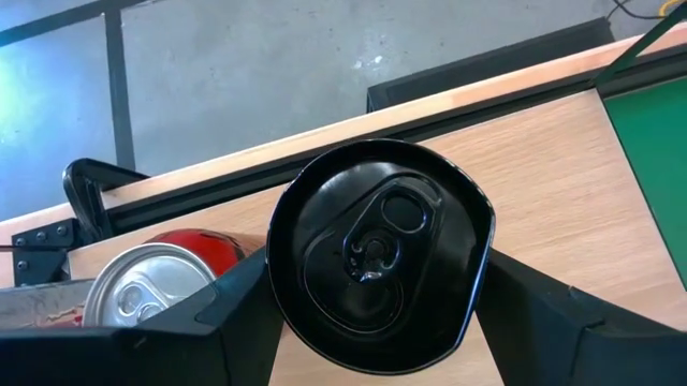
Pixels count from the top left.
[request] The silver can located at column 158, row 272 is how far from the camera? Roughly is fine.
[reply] 12 cm
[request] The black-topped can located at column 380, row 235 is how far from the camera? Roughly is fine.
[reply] 9 cm
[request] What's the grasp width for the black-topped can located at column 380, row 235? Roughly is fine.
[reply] 5 cm
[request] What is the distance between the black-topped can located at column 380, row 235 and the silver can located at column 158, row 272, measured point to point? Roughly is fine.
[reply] 8 cm
